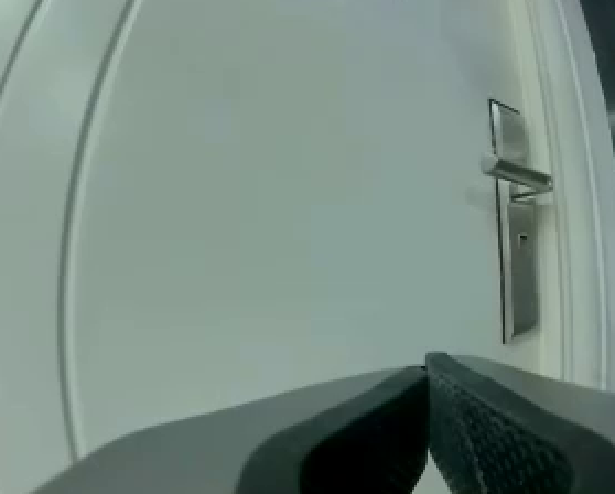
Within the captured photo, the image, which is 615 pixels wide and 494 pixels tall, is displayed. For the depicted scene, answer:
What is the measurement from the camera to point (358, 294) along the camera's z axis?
302mm

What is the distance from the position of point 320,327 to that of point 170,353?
0.118 metres

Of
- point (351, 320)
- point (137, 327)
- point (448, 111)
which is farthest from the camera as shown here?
point (448, 111)

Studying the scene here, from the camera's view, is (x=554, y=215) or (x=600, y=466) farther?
(x=554, y=215)

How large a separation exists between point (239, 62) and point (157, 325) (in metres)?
0.219

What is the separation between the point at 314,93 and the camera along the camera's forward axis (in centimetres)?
29.7

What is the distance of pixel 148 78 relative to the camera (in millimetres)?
251

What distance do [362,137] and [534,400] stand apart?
0.933 ft

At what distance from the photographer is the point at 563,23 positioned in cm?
39.8

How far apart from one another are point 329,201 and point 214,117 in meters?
0.119

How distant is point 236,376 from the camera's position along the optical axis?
265 millimetres

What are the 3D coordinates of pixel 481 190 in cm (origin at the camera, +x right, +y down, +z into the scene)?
(21.1, -6.8, 36.5)

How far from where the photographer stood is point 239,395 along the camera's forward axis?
26.4 centimetres

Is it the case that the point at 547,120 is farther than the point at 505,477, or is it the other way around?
the point at 547,120

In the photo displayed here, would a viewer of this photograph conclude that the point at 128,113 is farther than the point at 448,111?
No

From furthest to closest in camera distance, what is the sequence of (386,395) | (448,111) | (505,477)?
(448,111), (386,395), (505,477)

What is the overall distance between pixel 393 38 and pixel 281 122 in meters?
0.182

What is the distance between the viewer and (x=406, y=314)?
1.041 feet

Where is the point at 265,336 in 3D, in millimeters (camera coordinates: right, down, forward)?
(-34, 70, 274)

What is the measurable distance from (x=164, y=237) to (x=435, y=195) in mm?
263

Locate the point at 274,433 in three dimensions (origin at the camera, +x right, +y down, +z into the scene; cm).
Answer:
(-1.0, 4.4, 7.8)

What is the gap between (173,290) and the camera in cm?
25.4

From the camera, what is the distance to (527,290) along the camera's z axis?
372mm
